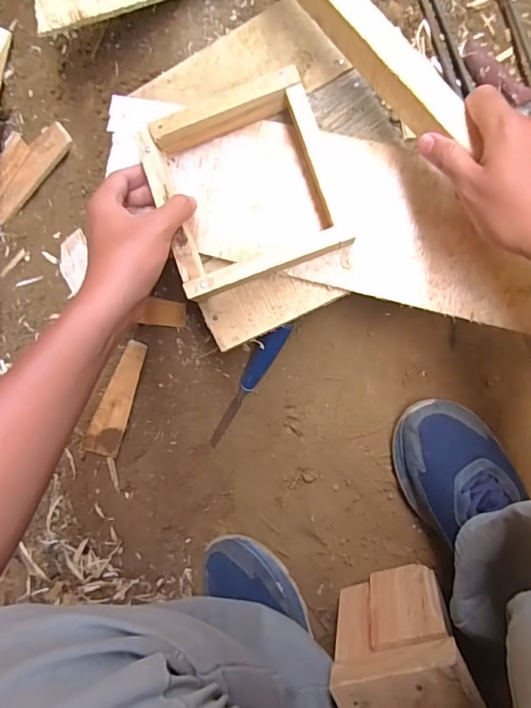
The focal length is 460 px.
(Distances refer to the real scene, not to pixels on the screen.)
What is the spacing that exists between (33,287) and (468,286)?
1.865ft

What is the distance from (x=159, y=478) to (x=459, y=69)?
0.620 metres

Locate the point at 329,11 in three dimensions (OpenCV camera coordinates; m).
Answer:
(0.050, -0.263, 0.344)

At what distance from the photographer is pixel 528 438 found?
51.0cm

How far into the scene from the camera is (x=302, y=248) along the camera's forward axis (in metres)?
0.381

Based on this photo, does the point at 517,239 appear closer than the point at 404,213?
Yes

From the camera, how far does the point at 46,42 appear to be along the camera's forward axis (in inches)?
24.05

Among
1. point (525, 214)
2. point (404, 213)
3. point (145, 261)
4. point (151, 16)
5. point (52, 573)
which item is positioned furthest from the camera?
point (52, 573)

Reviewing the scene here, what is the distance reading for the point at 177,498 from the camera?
630 mm

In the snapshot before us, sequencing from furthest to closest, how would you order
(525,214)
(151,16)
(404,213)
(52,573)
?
(52,573), (151,16), (404,213), (525,214)

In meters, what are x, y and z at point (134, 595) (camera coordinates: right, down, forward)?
(-0.175, 0.326, 0.633)

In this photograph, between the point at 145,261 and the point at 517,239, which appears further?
the point at 145,261

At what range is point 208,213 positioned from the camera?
0.433 m

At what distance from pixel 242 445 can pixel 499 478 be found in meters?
0.303

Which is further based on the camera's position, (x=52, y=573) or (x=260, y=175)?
(x=52, y=573)

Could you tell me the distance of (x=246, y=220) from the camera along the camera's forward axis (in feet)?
1.406

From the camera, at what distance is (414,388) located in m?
0.506

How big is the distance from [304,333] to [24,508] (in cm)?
31.0

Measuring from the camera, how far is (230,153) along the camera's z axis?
1.393ft

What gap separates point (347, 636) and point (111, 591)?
332 mm

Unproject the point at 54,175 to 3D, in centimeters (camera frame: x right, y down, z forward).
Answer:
(-27.4, -23.4, 61.3)

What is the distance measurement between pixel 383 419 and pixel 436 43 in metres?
0.429

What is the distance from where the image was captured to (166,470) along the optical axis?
0.631 m
